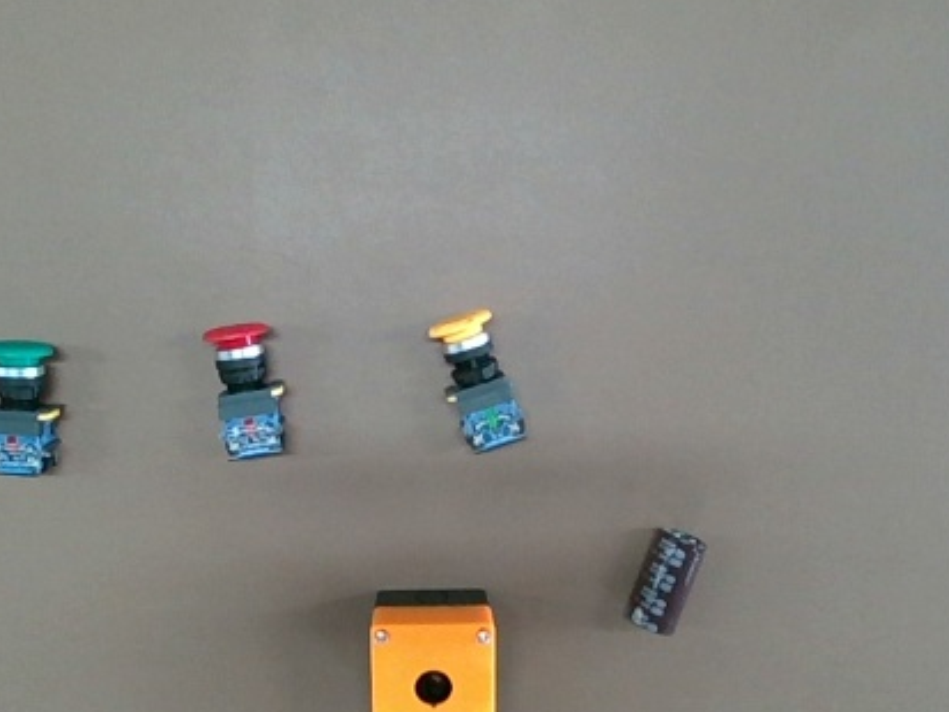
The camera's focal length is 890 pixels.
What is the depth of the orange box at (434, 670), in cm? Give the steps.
Physical size: about 7.2 cm
Edges: (371, 670), (495, 670)
Apparent size = 495 - 371 = 124 px
Depth = focal length * physical size / apparent size = 890 * 7.2 / 124 = 51.7 cm
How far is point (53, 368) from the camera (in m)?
0.54
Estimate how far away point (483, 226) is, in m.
0.53
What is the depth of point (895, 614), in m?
0.58
